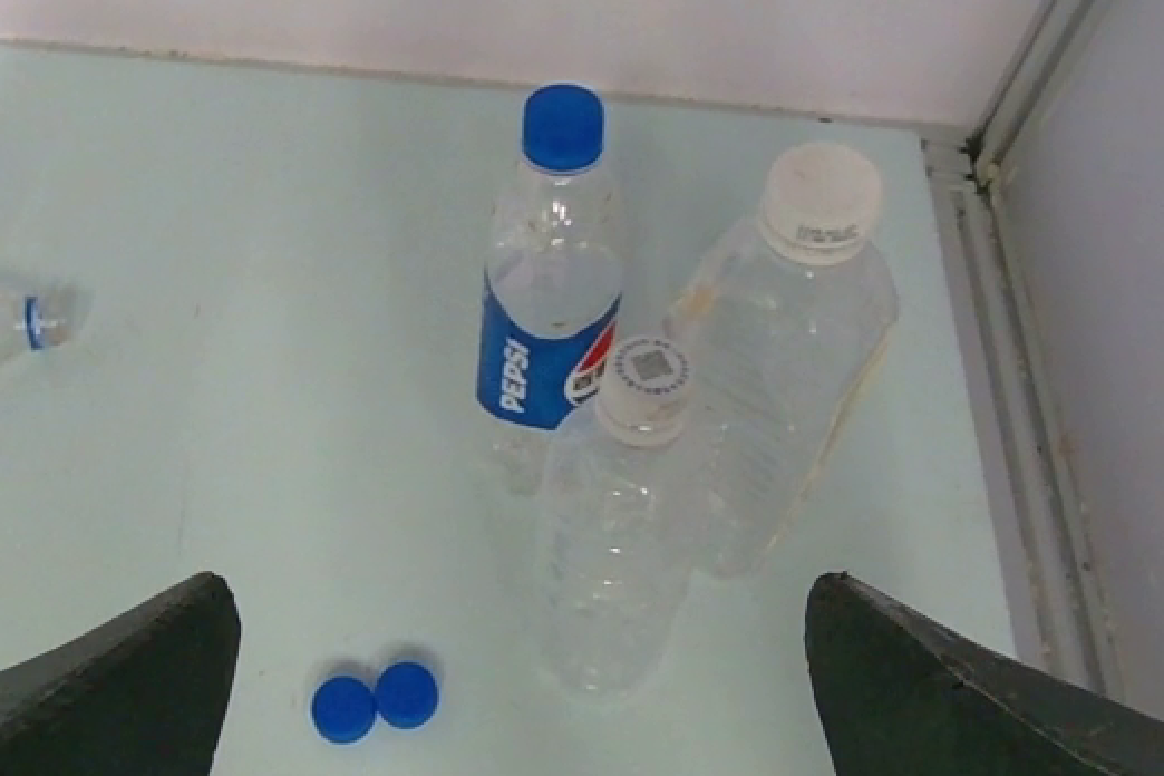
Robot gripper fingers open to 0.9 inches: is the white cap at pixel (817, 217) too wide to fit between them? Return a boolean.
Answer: true
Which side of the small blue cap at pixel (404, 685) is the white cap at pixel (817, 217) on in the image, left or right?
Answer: right
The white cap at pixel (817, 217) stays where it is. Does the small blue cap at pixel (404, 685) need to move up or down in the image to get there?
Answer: up
